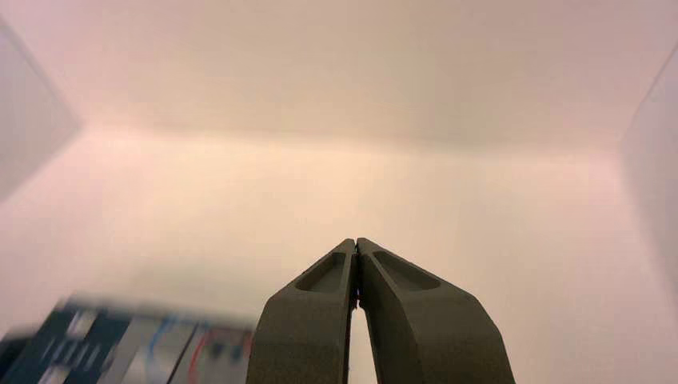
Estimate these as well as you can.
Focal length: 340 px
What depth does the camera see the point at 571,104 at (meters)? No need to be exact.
Roughly 0.48 meters.

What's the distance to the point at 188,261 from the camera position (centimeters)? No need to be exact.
Roughly 51 centimeters.

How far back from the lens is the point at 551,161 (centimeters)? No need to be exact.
Roughly 54 centimeters.

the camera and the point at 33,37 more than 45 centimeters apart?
Yes.

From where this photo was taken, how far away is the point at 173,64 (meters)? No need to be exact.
Roughly 0.60 meters.

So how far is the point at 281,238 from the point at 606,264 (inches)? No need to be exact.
Roughly 17 inches.

